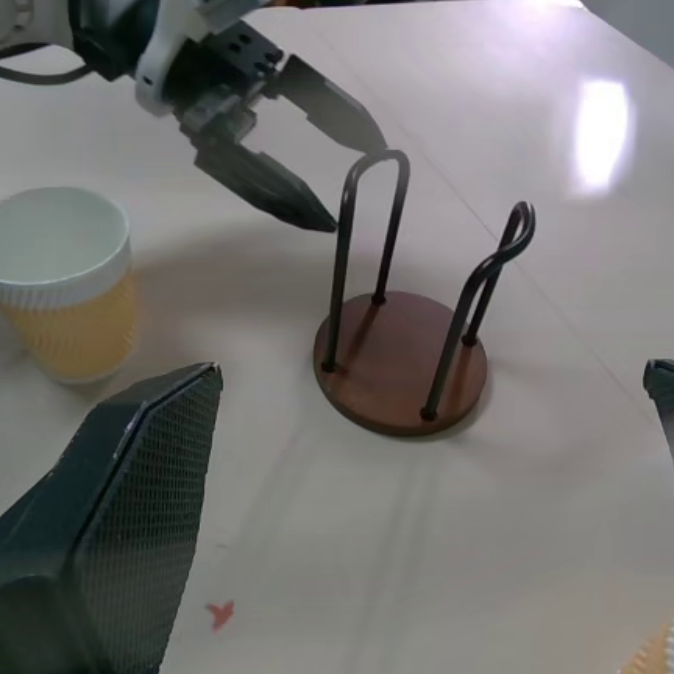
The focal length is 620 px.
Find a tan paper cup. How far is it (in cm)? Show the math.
Position in the image: (49, 250)
Endpoints: (13, 195), (129, 353)
Size in pixels = sqrt((129 - 13)^2 + (353 - 195)^2) = 196 px
Physical size: about 9.8 cm
Depth = focal length * physical size / size in pixels = 620 * 9.8 / 196 = 31.0 cm
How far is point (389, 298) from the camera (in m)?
0.402
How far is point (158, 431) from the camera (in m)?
0.077
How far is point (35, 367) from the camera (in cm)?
34.1
